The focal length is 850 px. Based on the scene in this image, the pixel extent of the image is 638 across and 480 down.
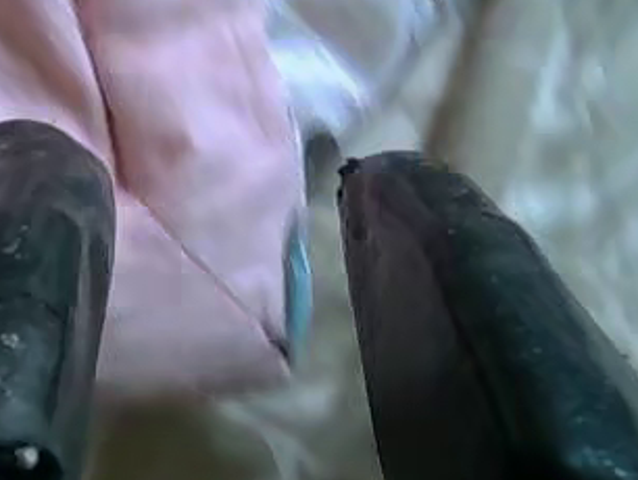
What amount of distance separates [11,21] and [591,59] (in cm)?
19.5

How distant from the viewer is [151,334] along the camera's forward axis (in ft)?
0.639

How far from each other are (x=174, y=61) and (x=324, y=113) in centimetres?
5.2

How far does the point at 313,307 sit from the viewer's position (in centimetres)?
25.6

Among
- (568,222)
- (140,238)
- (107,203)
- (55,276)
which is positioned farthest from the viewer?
(568,222)

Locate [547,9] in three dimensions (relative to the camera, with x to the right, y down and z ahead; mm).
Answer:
(75, -77, 286)

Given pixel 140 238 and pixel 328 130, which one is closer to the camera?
pixel 140 238

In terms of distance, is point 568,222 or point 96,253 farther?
point 568,222

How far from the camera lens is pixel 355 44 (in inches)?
9.70

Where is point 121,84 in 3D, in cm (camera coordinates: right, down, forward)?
(-4.9, -3.8, 20.1)

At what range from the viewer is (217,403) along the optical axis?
0.834 ft

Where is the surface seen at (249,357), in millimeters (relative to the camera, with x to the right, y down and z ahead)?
(-18, 29, 210)

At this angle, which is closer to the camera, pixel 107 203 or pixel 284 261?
pixel 107 203

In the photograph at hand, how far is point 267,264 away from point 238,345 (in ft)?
0.068

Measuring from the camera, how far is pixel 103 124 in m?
0.199

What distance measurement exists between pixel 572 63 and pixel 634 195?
48mm

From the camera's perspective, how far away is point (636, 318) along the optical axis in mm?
291

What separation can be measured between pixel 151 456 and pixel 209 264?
0.091 metres

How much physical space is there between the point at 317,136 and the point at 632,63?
5.04 inches

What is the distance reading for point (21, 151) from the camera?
91 mm

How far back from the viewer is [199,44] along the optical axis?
0.209 m

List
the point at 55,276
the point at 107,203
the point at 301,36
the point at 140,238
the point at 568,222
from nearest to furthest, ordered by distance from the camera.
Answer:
the point at 55,276 < the point at 107,203 < the point at 140,238 < the point at 301,36 < the point at 568,222

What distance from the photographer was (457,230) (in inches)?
3.10
